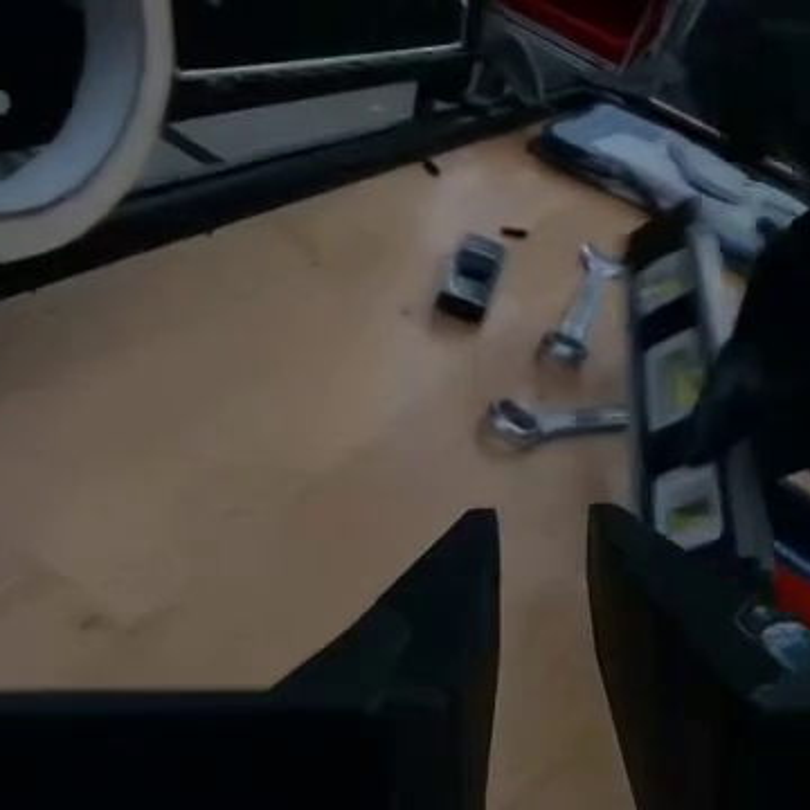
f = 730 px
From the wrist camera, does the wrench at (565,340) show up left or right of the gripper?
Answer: right
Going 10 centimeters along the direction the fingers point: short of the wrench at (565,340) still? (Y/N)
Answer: Y
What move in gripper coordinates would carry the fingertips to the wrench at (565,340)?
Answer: 3.2 centimeters to the right / 3.0 centimeters down / 23.5 centimeters forward
